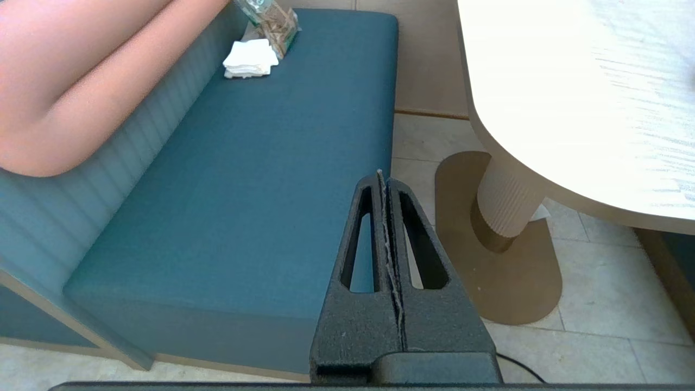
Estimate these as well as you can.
Question: the point at 264,96 vs the point at 264,288, which is further away
Answer: the point at 264,96

Question: How far off is the point at 500,257 from whoever took this picture? Use centimeters.
Answer: roughly 115.2 cm

Question: Quick one: the point at 276,242 or the point at 419,71, which is farther out from the camera?
Answer: the point at 419,71

Question: How far away does the point at 42,281 sit from the point where this was shot? Use centimeters.
Answer: roughly 53.6 cm

Question: For the log: distance between the point at 77,149 and the point at 276,242? Use centimeters.
Answer: roughly 33.2 cm

